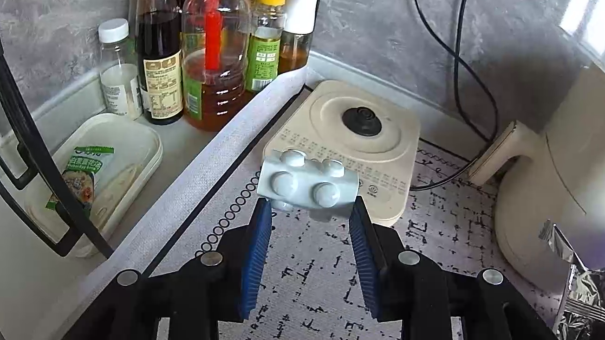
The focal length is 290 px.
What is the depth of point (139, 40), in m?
0.273
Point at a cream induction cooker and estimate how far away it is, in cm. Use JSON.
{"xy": [346, 143], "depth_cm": 35.4}
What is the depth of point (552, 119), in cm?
28.1
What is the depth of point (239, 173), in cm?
32.2
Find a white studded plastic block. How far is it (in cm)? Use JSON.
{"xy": [307, 183], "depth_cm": 11.3}
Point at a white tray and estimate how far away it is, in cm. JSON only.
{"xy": [137, 143], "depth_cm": 29.7}
